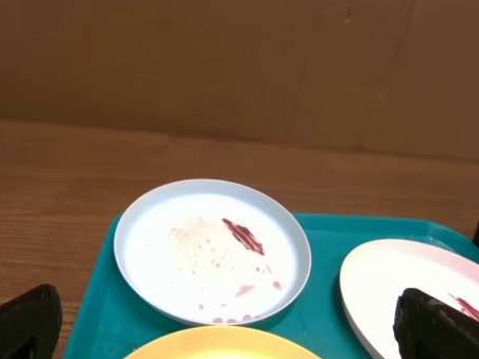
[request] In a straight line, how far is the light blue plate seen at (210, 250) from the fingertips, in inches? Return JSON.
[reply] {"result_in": 9.6}
